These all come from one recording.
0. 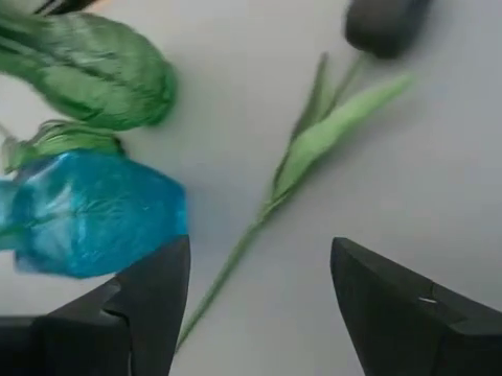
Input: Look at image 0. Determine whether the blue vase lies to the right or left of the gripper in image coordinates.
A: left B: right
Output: A: left
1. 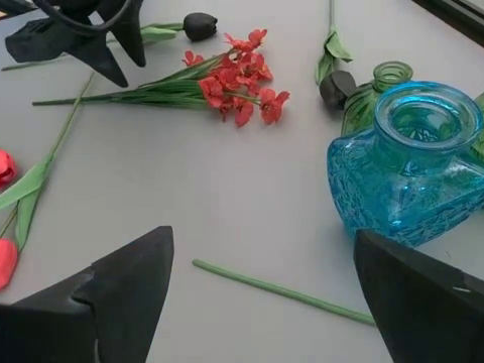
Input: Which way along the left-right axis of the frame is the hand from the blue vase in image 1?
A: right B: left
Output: B: left
